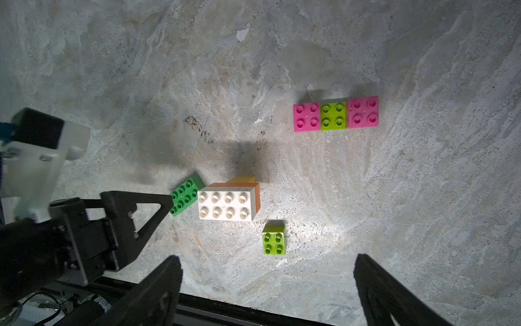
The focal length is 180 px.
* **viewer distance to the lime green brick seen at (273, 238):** 261 mm
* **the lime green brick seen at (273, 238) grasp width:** 32 mm
